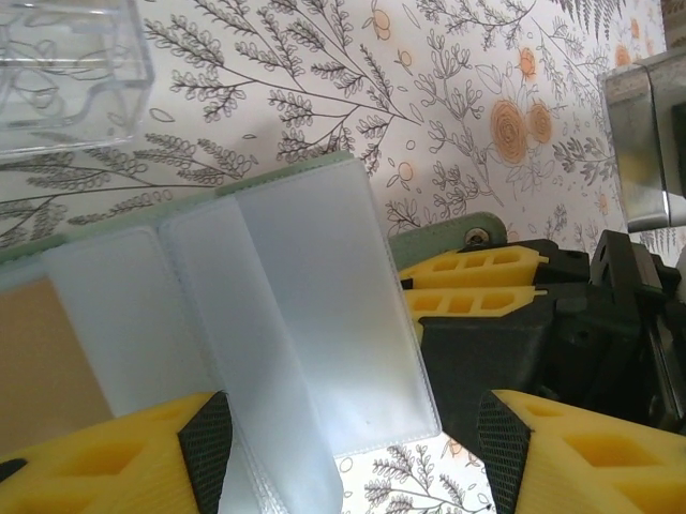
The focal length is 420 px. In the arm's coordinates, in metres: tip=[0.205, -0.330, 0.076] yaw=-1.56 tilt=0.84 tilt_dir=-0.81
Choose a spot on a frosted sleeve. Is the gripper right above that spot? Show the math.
Frosted sleeve: pixel (312, 301)
Where the gripper would land: (289, 389)
Offset right in the picture ≈ 0.004 m
Offset up in the picture ≈ 0.024 m
Picture right, in the arm's axes = (cos(yaw), sin(yaw)) = (cos(-1.56), sin(-1.56)) = (0.011, -1.000)
Picture up, in the arm's axes = (-sin(yaw), cos(yaw)) = (1.000, 0.011)
Move = offset right * picture right + offset up * picture up = 0.004 * (0.011, -1.000) + 0.024 * (1.000, 0.011) = (0.024, -0.004) m
Goal = tip + move = (0.205, -0.330) + (0.024, -0.004) = (0.229, -0.334) m
Length of the move = sqrt(0.024^2 + (-0.004)^2) = 0.024 m
Lined up (within 0.02 m)? 0.024 >= 0.02, so no
